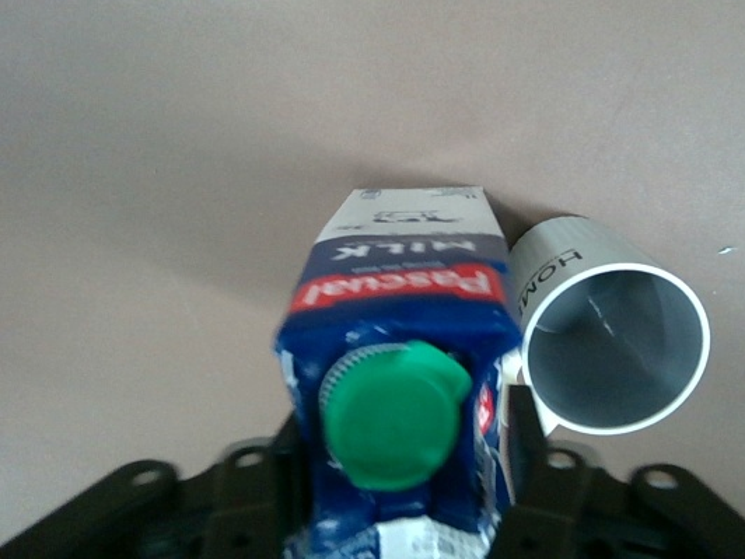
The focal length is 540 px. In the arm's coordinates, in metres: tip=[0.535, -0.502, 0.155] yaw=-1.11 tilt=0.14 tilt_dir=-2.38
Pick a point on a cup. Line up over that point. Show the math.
Cup: at (614, 355)
Going straight down, the gripper lands at: (418, 434)
Gap right in the picture ≈ 0.101 m
Gap up in the picture ≈ -0.035 m, ignoring height (the point only appears above the landing spot because of the viewpoint)
Picture right, in the arm's axes = (cos(yaw), sin(yaw)) = (cos(-1.11), sin(-1.11)) = (0.445, -0.896)
Picture up, in the arm's axes = (-sin(yaw), cos(yaw)) = (0.896, 0.445)
Move = gap right · picture right + gap up · picture up = 0.101 · (0.445, -0.896) + (-0.035) · (0.896, 0.445) = (0.014, -0.106) m
Goal = tip + move = (0.535, -0.502) + (0.014, -0.106) = (0.549, -0.608) m
Length of the move = √(0.014² + (-0.106)²) = 0.107 m
Lined up before moving (within 0.02 m)? 0.107 ≥ 0.02, so no
